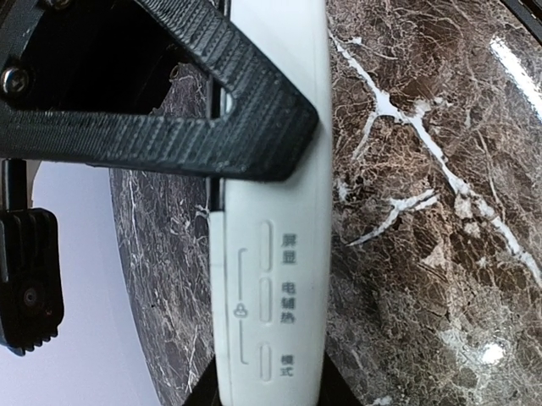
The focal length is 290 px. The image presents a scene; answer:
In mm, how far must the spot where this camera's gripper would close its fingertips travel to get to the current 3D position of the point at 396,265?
116

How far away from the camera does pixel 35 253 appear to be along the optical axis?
0.083 m

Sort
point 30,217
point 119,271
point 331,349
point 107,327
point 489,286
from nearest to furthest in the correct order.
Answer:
point 30,217 → point 489,286 → point 331,349 → point 107,327 → point 119,271

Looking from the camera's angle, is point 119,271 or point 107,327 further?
point 119,271

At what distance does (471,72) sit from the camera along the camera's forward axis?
5.16 inches

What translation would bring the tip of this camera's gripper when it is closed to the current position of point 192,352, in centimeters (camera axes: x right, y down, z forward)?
(-10.1, 15.1, 26.7)

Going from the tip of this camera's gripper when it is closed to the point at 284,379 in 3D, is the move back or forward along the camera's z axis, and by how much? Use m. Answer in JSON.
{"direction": "back", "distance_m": 0.035}

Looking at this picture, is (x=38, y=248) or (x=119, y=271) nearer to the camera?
(x=38, y=248)

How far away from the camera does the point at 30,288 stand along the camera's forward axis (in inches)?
3.16

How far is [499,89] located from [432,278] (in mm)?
121

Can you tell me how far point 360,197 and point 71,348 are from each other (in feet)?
1.979

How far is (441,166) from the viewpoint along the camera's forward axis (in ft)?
0.493

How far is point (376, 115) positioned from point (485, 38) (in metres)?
0.093

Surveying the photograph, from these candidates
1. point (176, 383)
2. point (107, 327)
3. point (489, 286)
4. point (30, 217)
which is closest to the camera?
point (30, 217)

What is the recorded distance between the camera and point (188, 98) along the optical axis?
0.357 meters

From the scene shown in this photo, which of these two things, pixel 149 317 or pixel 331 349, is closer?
pixel 331 349

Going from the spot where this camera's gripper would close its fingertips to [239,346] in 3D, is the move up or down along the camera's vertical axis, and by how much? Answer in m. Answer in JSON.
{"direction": "up", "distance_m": 0.023}

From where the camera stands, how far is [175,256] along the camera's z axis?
38.0 cm

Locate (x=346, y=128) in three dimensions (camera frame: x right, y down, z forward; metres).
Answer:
(0.059, -0.054, 0.197)

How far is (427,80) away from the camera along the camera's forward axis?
0.153 m

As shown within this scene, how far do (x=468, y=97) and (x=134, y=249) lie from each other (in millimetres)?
541

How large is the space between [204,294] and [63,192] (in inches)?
19.58

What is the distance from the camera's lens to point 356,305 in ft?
0.629

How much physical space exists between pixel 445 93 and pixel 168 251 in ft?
1.244

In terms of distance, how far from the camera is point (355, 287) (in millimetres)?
193

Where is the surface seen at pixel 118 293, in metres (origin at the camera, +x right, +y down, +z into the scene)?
(-0.323, 0.199, 0.571)

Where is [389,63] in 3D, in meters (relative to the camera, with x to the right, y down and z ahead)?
(0.085, -0.097, 0.170)
